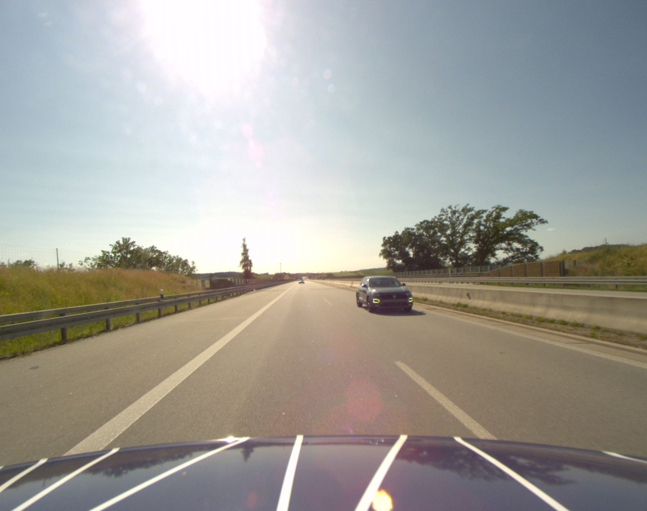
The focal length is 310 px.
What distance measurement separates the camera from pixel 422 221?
80633 mm

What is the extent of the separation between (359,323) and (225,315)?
7047mm

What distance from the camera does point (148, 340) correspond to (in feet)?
27.5

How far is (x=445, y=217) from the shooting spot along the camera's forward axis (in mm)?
73337

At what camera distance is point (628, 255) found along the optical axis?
1061 inches

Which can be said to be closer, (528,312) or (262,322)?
(528,312)

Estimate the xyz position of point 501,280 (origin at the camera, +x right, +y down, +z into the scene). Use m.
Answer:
(18.21, 2.73, 33.25)

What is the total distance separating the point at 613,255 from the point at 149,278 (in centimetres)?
3837

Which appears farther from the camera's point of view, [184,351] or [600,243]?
[600,243]

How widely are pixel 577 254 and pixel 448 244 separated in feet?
136

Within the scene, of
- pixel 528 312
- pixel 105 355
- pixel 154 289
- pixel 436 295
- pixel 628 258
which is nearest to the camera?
pixel 105 355

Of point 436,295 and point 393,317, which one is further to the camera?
point 436,295

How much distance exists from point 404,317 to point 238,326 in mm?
6279

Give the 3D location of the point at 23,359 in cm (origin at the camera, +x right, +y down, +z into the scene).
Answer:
(-677, 233, 620)

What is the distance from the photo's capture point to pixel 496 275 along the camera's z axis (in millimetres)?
36188

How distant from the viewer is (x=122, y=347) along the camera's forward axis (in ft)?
24.6

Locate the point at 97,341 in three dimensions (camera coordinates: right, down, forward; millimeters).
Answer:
(-6781, 2558, 8448)

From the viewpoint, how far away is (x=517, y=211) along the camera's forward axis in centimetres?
6221

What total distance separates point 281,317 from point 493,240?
198ft

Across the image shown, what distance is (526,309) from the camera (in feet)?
33.2

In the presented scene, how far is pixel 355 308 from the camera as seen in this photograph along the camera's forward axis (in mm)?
15272

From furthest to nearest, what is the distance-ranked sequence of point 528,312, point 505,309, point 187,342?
point 505,309 > point 528,312 > point 187,342

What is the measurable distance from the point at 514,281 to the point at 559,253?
22.0 ft
